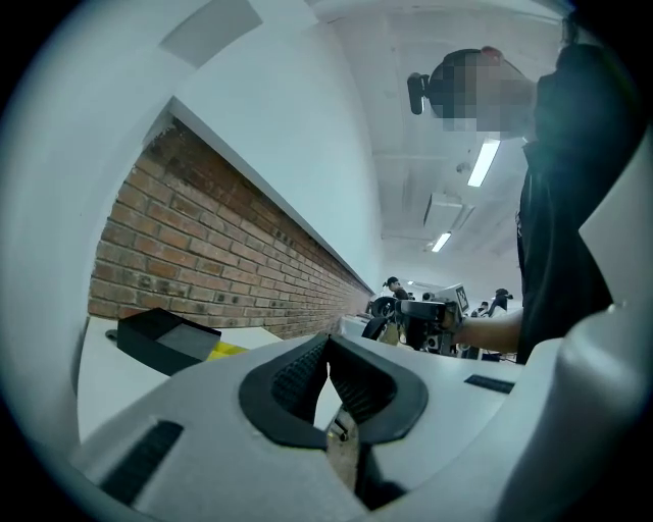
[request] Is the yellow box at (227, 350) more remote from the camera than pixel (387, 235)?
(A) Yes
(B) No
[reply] B
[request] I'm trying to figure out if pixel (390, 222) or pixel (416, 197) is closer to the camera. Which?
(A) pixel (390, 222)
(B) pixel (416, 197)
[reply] B
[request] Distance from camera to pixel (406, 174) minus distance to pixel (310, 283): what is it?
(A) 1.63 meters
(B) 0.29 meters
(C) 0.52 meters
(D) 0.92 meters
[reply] D
